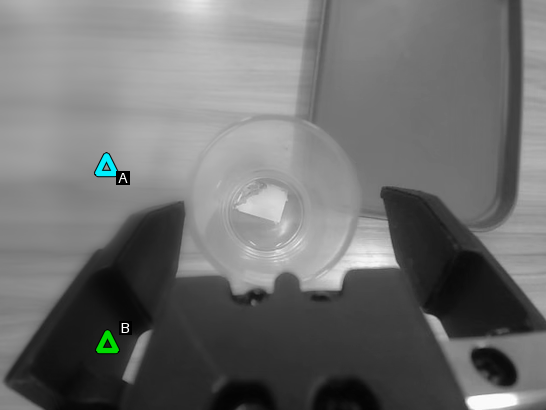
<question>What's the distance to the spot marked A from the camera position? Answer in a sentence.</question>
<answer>I'd estimate 18.2 cm.</answer>
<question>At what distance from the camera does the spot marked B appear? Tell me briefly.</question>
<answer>6.9 cm.</answer>
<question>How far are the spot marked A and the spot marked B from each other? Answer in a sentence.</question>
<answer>My estimate is 14.8 cm.</answer>
